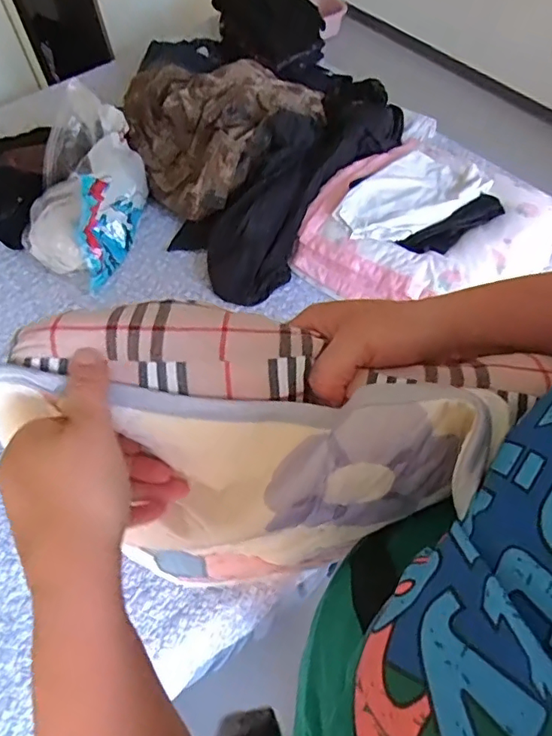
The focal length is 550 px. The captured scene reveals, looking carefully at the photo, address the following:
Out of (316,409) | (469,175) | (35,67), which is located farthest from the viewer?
(35,67)

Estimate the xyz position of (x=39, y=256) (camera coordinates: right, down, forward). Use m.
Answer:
(-0.572, -0.270, 1.324)

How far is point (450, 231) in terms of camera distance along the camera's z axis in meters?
1.161

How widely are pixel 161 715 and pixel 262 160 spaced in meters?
1.330

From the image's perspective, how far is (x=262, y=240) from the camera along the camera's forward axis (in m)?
1.241

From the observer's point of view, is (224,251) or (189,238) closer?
(224,251)

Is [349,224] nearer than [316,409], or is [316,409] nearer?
[316,409]

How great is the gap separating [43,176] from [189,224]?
37.0 centimetres

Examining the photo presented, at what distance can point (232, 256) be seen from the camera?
124.9 cm

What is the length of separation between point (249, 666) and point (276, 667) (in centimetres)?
5.7

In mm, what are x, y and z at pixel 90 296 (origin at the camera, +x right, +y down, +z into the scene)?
(-443, -170, 1307)

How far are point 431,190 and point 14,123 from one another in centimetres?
143.9

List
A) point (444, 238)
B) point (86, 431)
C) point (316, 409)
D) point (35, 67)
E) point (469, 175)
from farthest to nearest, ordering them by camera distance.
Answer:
1. point (35, 67)
2. point (469, 175)
3. point (444, 238)
4. point (316, 409)
5. point (86, 431)

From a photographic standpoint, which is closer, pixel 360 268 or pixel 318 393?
pixel 318 393

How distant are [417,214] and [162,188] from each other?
73.3 centimetres

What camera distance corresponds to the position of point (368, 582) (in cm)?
36.5

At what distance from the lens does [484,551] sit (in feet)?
0.724

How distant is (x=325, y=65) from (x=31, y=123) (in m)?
1.021

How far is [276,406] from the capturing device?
1.091 feet

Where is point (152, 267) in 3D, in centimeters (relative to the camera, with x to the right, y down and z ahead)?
(-30.6, -24.8, 135.2)

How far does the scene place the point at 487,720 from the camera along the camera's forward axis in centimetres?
17.1

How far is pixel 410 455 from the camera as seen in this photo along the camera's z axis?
0.304 m

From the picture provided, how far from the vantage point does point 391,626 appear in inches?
8.73
